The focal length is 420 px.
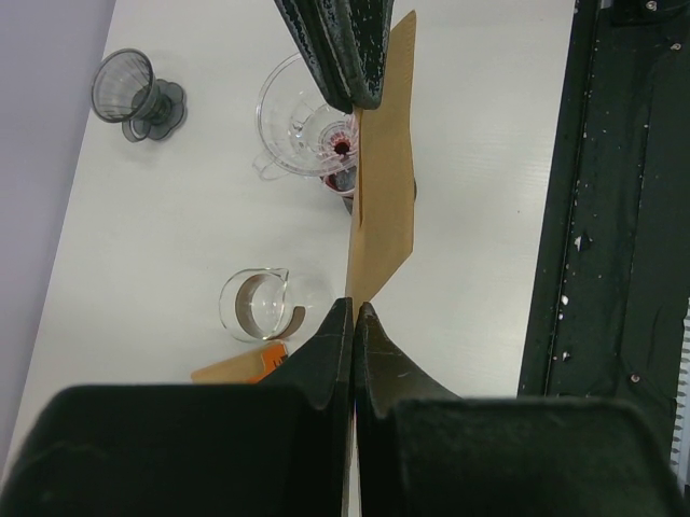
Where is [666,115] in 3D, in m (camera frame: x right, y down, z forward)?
(0.333, -0.151, 0.439)

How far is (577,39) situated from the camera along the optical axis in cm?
48.1

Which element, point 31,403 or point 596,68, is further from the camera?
point 31,403

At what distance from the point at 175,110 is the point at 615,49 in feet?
1.90

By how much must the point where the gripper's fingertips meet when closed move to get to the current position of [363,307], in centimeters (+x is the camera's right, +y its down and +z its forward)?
(0.3, -0.4, -1.5)

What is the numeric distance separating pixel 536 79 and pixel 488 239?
19.7cm

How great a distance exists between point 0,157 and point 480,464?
761mm

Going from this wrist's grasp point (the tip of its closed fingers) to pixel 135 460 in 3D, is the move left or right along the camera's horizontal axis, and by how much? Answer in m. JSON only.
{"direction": "left", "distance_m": 0.017}

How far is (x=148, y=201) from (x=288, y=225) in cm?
23.7

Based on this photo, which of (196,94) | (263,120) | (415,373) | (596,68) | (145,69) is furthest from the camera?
(196,94)

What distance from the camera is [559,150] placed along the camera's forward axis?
47.1cm

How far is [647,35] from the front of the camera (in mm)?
455

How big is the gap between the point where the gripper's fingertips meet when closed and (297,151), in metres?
0.24

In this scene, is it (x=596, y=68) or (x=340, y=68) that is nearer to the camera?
(x=340, y=68)

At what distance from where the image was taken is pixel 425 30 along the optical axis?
534mm

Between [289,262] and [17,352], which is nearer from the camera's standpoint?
[289,262]

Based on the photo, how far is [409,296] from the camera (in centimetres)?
49.8

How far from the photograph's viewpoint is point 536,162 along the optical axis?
0.48 metres

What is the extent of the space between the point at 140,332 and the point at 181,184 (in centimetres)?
22.1

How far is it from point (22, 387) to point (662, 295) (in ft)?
2.89

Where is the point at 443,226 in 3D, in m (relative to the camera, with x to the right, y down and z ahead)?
(0.110, -0.038, 0.496)

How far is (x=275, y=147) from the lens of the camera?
0.34 m

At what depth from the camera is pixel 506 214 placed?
478mm

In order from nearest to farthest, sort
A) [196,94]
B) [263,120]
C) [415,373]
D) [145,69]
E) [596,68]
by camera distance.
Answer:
[415,373]
[263,120]
[596,68]
[145,69]
[196,94]

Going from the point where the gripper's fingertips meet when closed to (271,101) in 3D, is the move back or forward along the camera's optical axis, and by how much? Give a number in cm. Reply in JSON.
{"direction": "forward", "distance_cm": 19.4}

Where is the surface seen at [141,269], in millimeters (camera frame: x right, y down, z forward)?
(-307, 16, 616)

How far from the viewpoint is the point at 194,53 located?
637 millimetres
